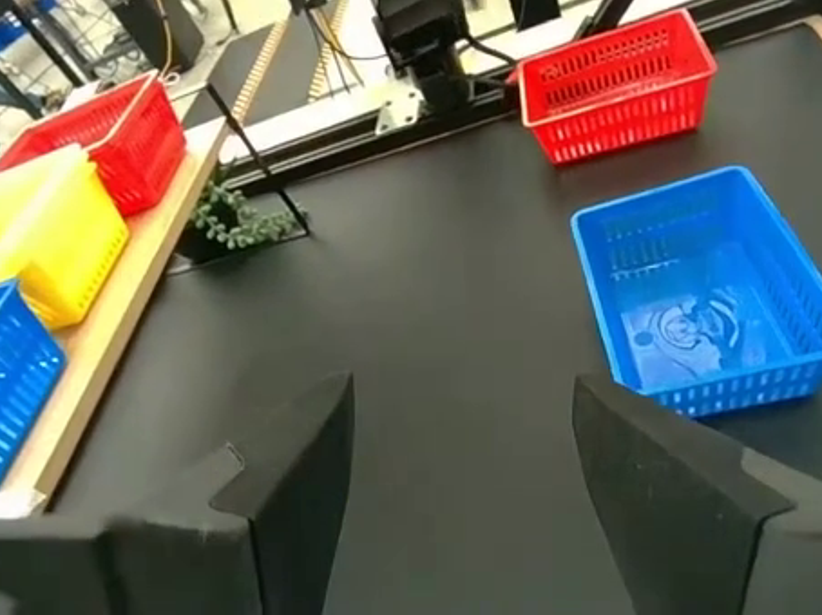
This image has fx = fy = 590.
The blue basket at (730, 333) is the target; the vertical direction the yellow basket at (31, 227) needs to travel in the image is down.
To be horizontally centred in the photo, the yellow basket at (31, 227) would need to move right.
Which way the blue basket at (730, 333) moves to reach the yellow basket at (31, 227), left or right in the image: left.
